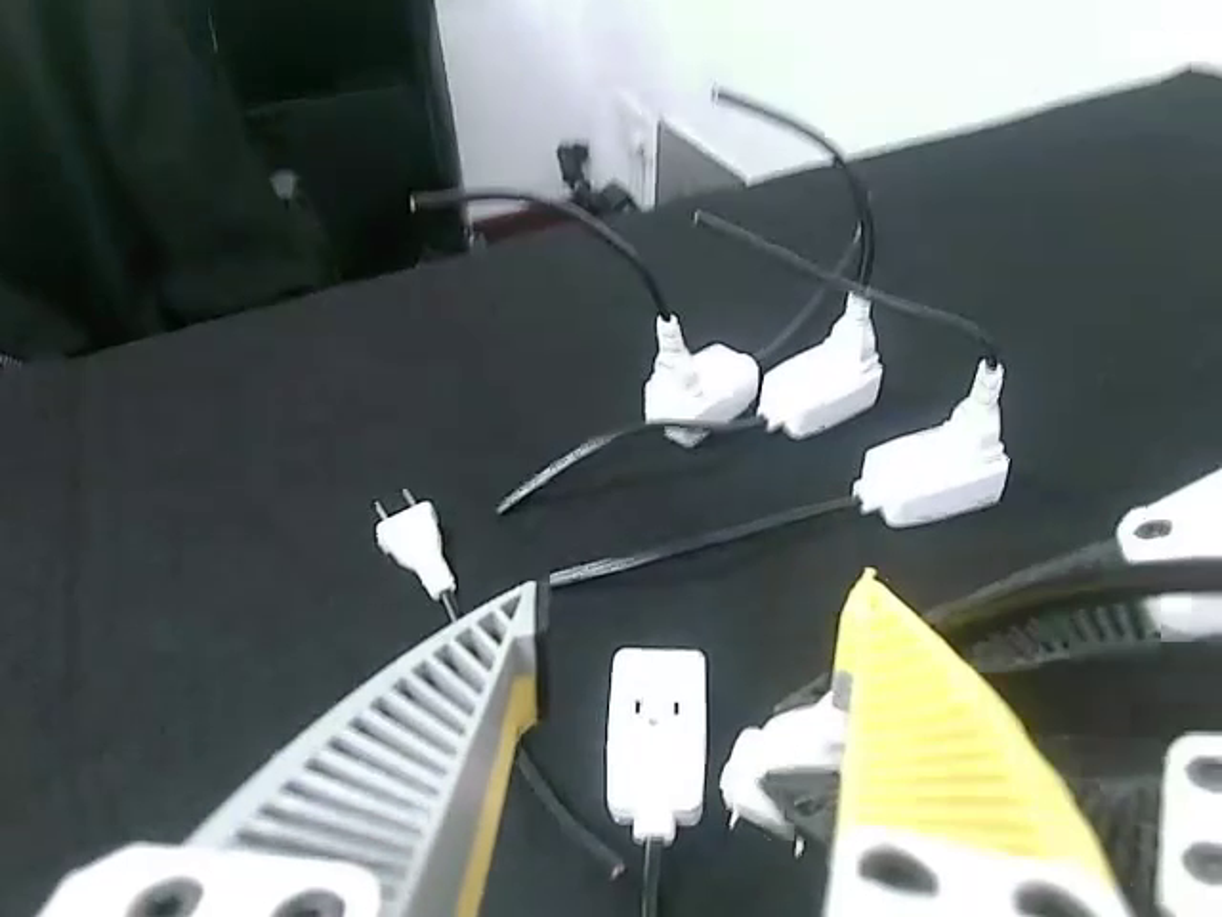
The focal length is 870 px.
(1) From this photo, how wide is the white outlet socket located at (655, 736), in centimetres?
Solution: 3.1 centimetres
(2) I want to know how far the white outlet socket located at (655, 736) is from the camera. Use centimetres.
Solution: 26.3 centimetres
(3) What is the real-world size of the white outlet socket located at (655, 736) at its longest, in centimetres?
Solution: 5.6 centimetres
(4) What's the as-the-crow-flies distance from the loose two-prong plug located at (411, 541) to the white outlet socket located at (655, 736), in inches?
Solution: 4.9 inches
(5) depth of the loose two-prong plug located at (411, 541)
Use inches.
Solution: 13.1 inches
